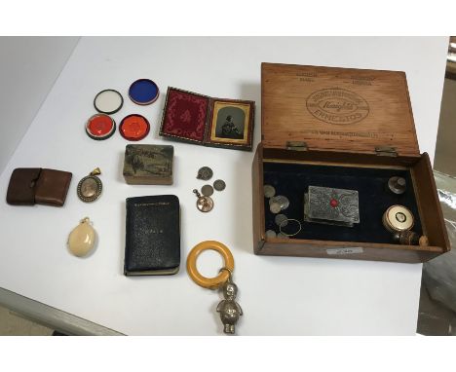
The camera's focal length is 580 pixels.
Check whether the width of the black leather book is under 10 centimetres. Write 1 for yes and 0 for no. 1
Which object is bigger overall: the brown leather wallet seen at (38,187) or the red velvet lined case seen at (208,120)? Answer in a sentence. The red velvet lined case is physically larger.
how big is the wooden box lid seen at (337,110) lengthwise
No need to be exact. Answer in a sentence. It's 20 centimetres long.
